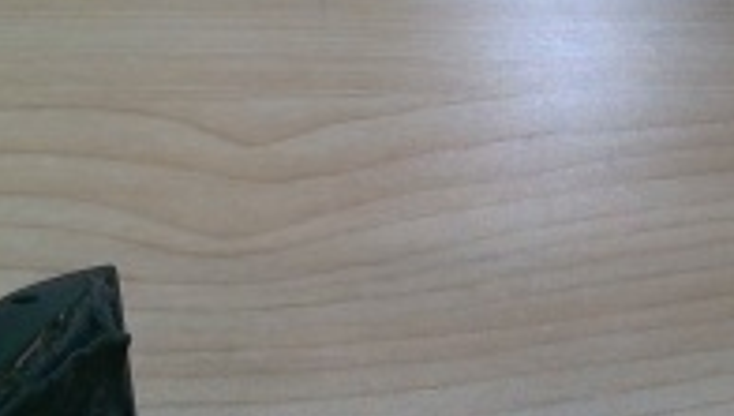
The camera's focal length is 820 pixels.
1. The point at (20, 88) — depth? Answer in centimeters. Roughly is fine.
It's about 18 centimeters away.
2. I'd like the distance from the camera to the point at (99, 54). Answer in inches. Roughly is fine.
It's about 7 inches away.
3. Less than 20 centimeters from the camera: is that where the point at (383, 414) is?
yes
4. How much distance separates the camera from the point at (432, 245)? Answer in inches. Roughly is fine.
Roughly 6 inches from the viewpoint.
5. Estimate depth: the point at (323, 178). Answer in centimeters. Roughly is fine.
Its depth is about 16 centimeters.
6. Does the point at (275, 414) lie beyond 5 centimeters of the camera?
yes
